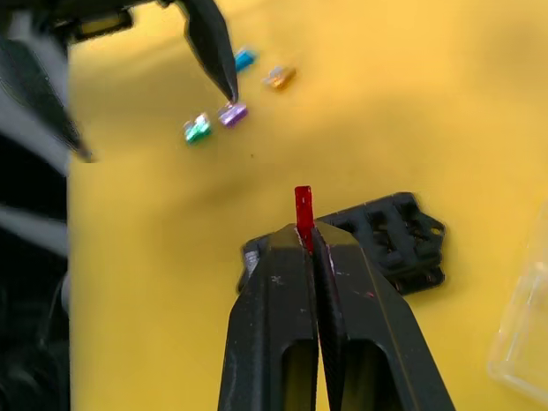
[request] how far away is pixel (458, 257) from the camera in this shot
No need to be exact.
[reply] 180 millimetres
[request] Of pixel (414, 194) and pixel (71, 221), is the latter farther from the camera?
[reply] yep
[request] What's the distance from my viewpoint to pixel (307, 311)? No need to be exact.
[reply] 62 millimetres
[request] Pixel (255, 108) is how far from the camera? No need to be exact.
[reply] 261 millimetres
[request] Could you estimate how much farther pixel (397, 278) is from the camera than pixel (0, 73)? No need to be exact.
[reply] 40 millimetres
